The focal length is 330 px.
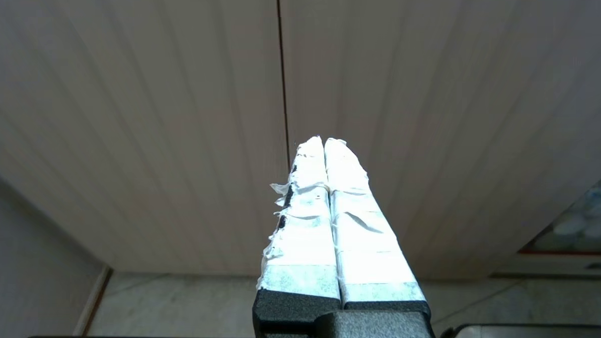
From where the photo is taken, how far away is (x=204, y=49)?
11.73 inches

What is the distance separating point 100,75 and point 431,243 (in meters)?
0.565

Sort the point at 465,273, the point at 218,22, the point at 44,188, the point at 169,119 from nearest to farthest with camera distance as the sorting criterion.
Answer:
1. the point at 218,22
2. the point at 169,119
3. the point at 44,188
4. the point at 465,273

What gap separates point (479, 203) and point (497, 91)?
216mm

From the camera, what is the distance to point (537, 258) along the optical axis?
2.310 ft

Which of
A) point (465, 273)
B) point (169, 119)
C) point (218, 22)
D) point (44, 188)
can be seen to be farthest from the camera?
point (465, 273)

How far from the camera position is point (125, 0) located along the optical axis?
10.47 inches

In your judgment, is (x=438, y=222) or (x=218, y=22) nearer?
(x=218, y=22)

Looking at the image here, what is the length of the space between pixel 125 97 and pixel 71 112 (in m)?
0.076

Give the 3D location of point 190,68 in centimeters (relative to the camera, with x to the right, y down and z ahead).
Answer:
(-10.7, -9.8, 31.4)

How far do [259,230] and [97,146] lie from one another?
28.0cm

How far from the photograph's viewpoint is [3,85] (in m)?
0.341

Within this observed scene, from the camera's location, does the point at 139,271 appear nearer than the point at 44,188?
No

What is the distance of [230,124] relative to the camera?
371 millimetres

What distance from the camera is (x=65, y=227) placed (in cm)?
59.9

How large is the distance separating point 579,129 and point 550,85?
89 millimetres

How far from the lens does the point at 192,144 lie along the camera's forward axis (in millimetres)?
399

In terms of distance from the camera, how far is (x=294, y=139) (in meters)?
0.389

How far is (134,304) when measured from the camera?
0.755 meters

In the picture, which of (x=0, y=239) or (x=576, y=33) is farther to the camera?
(x=0, y=239)

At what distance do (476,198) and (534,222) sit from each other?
13.4cm

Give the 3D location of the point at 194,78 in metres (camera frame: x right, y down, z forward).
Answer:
(-0.106, -0.090, 0.323)

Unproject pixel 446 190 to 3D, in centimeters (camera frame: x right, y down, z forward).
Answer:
(20.6, 3.0, 46.4)
